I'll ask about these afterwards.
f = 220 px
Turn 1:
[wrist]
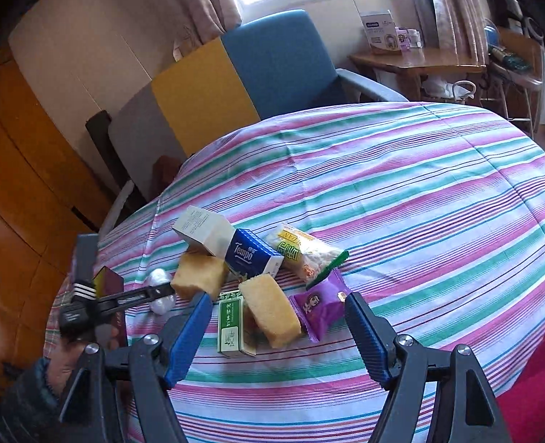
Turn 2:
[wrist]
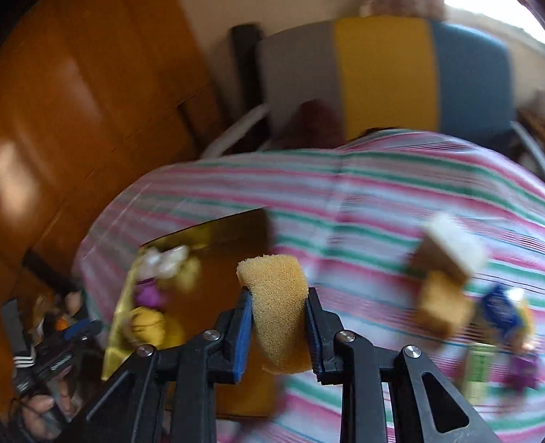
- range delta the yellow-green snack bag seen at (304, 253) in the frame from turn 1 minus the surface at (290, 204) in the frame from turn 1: -91mm
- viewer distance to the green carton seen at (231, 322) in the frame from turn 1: 200mm
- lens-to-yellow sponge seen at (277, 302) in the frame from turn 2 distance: 102mm
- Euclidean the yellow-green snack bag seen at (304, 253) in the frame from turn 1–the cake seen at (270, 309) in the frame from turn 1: 73mm
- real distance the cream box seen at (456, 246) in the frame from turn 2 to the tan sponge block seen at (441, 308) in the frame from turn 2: 76mm
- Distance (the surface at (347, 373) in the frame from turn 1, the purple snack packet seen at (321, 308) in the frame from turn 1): 65mm
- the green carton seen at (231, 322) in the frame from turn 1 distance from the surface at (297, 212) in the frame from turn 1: 164mm
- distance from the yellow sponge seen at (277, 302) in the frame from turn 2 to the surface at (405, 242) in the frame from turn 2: 248mm
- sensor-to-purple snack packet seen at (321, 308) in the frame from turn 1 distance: 170mm
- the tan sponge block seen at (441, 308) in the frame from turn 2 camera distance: 169mm
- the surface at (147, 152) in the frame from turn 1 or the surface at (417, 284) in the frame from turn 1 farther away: The surface at (147, 152) in the frame from turn 1
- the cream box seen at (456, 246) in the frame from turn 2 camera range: 192mm
